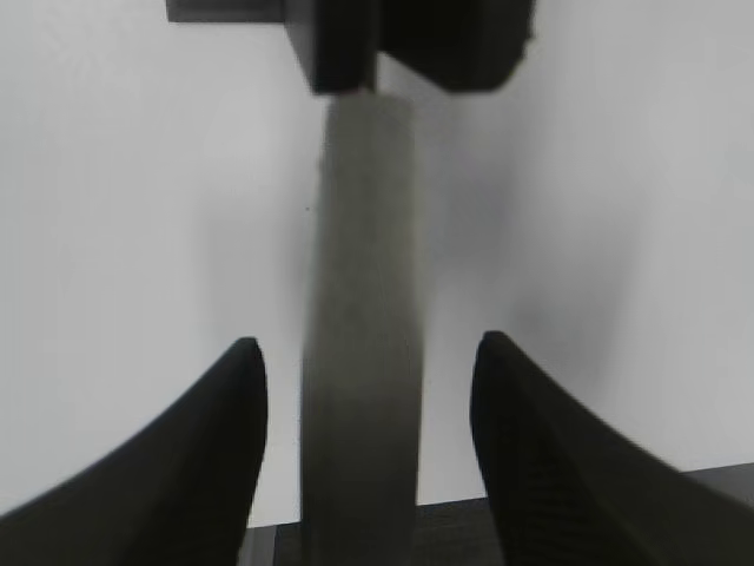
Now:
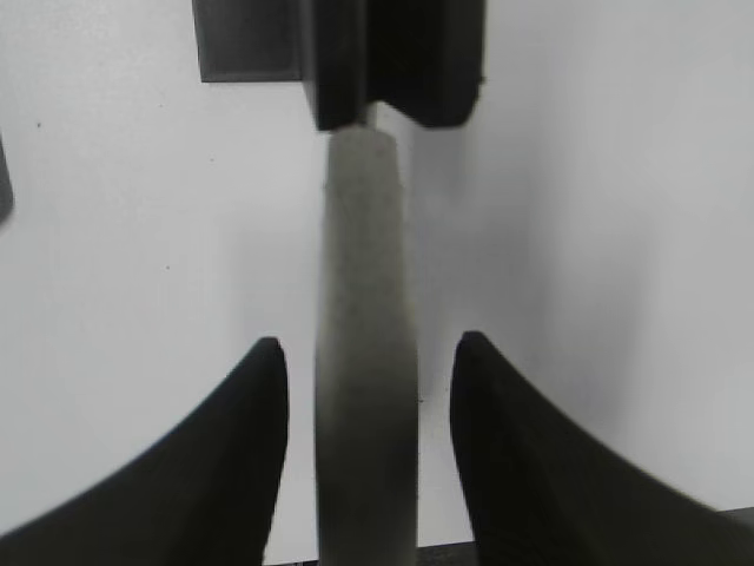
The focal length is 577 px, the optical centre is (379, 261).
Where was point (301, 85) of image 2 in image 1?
[283, 26]
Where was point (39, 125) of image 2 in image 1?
out of view
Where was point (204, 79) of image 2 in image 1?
[171, 19]
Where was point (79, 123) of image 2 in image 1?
[28, 65]
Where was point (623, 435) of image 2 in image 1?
[604, 403]
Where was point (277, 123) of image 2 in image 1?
[254, 71]
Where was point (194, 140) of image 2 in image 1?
[161, 88]
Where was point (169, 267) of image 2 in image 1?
[134, 228]
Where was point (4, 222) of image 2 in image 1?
out of view
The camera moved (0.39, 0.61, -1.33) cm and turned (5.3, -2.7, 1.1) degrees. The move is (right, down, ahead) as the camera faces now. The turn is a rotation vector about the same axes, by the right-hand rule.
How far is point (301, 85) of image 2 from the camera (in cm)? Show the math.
Match in image 1: (283, 26)
Lens distortion: small
With the camera's turn undone = (283, 26) rotated by (-5.3, 2.7, -1.1) degrees = (310, 89)
Shift in x = 310 - 301 = 9 px, too small to triangulate
Depth by eye ≈ 18.0 cm
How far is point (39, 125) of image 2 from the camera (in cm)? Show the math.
Match in image 1: out of view, so can't triangulate
Depth by eye ≈ 17.4 cm
